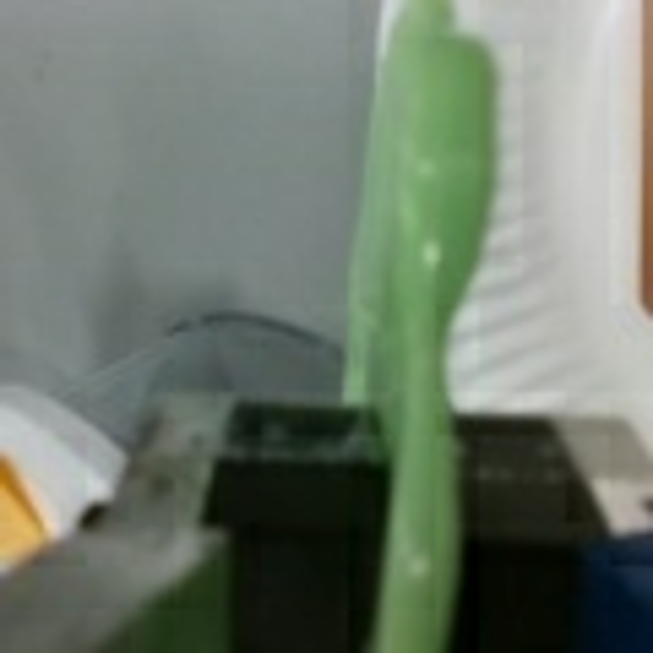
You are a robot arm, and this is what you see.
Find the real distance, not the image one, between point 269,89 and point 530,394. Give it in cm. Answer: 12.1 centimetres
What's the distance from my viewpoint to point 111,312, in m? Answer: 0.359 metres
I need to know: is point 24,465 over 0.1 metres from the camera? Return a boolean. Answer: true
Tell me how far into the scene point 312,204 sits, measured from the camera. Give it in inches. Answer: 9.8 inches
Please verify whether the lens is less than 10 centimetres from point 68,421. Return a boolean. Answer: false
